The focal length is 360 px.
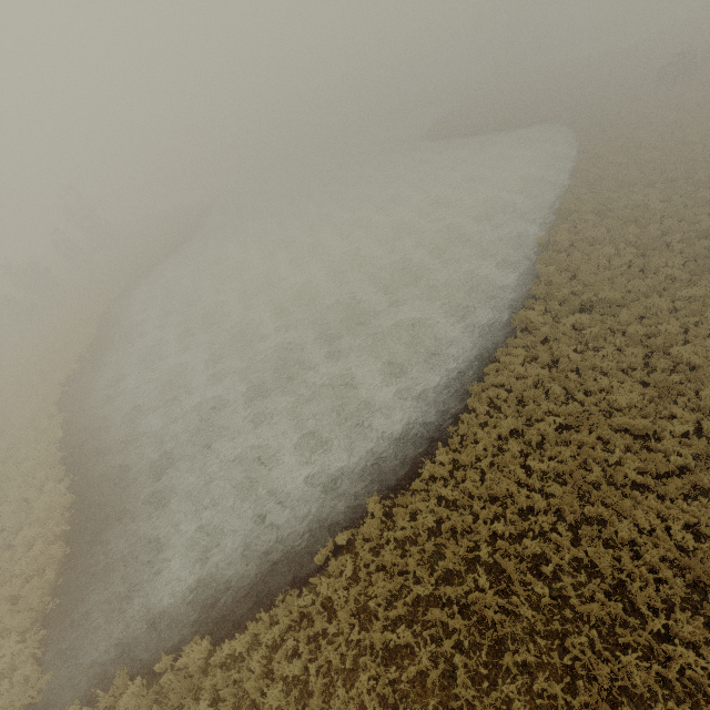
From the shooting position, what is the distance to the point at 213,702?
9102 millimetres

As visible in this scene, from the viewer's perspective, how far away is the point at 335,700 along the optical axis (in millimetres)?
8172

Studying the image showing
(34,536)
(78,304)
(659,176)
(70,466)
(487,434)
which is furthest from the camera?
(78,304)

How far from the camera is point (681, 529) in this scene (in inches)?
360

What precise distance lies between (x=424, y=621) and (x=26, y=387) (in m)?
29.0

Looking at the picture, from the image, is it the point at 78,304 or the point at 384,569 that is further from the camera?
the point at 78,304

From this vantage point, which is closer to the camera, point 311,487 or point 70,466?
point 311,487

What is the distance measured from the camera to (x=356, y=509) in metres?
12.0

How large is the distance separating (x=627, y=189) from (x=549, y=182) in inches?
245

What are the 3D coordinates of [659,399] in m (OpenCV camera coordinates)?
(10.18, 1.50, 11.87)

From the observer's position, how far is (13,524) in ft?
50.2

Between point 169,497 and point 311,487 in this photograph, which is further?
point 169,497

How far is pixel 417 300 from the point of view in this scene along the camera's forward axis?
20.7 m

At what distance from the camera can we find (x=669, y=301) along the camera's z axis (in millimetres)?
14828

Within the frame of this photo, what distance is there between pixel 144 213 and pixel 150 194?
19427mm

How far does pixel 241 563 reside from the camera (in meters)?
11.7

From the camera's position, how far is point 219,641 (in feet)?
33.1

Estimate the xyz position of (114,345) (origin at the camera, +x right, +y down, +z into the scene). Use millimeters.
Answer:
(-17834, -700, 26359)

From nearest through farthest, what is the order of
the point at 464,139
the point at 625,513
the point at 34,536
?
the point at 625,513
the point at 34,536
the point at 464,139
